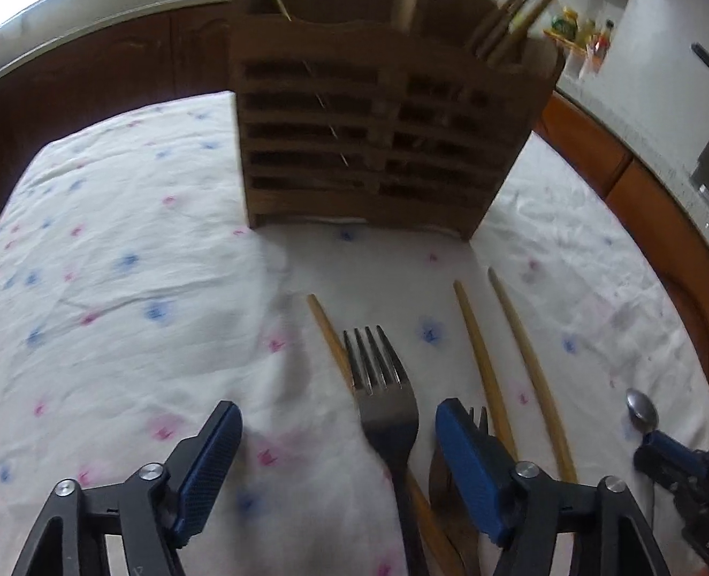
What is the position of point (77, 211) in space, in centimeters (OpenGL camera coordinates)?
(-19.3, 6.1, -16.7)

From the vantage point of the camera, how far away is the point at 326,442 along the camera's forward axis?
0.386 feet

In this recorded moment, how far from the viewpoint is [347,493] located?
4.21 inches

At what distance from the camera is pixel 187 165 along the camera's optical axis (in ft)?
0.672

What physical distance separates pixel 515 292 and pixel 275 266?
0.139 metres

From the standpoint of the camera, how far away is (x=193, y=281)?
150mm

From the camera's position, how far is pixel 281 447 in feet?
0.371

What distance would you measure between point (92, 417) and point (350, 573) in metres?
0.125

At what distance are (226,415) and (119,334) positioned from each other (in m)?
0.075

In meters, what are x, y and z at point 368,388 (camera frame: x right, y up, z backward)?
(0.006, -0.040, -0.128)

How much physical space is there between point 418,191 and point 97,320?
0.181 metres

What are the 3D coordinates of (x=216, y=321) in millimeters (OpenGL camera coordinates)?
(-62, -15, -139)

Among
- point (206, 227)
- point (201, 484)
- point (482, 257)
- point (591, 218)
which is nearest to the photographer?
point (201, 484)

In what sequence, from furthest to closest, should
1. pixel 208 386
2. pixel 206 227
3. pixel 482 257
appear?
pixel 482 257, pixel 206 227, pixel 208 386

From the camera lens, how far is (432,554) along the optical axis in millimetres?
95

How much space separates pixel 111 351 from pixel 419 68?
18.4 cm

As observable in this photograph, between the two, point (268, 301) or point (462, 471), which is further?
point (268, 301)

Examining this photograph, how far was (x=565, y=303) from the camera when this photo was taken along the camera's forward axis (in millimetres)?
188

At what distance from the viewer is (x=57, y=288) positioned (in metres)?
0.131

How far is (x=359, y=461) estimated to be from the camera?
0.115m

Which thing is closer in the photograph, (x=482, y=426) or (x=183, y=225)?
(x=482, y=426)

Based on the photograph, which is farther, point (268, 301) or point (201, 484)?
point (268, 301)

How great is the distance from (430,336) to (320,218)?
0.088 m
